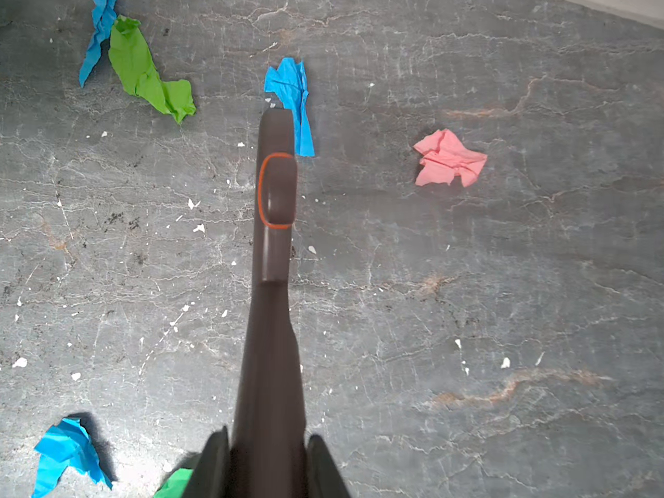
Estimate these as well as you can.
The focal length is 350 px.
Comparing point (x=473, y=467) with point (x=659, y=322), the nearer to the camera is point (x=473, y=467).
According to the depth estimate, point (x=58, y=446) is 253 mm from the camera.
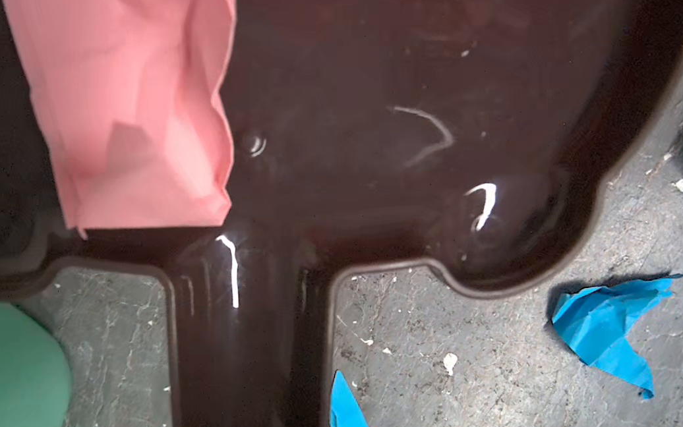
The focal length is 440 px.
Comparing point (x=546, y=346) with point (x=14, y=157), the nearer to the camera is point (x=14, y=157).
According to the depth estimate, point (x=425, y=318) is 298 mm from the camera.
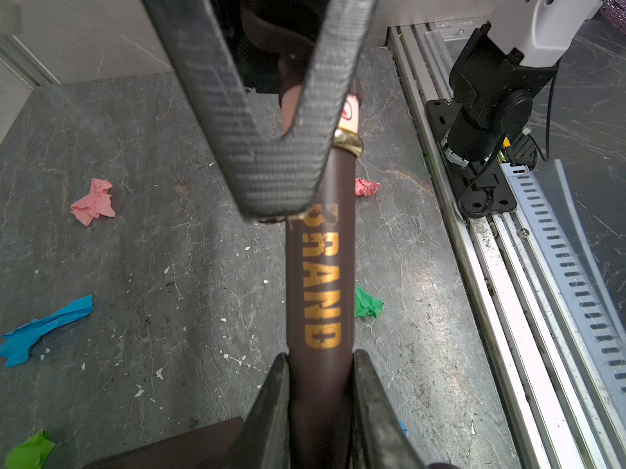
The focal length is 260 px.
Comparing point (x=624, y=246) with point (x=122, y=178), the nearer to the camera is point (x=624, y=246).
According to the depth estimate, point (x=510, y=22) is 226 mm from the camera.
